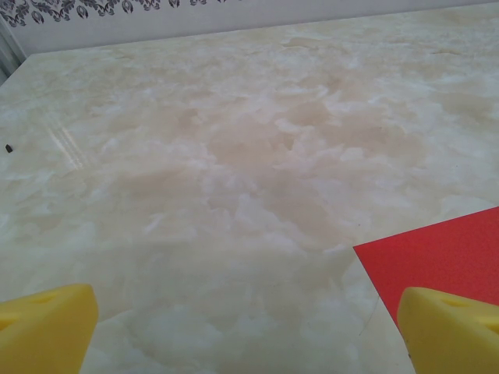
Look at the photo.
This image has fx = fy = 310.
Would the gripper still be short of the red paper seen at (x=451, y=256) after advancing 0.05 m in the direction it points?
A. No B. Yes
B. Yes

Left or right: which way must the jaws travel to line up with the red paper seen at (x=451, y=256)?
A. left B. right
B. right

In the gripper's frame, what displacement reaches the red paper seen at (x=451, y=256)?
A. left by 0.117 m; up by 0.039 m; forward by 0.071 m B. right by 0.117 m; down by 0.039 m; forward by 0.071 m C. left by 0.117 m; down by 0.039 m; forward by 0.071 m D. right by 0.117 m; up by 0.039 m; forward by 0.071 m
B. right by 0.117 m; down by 0.039 m; forward by 0.071 m

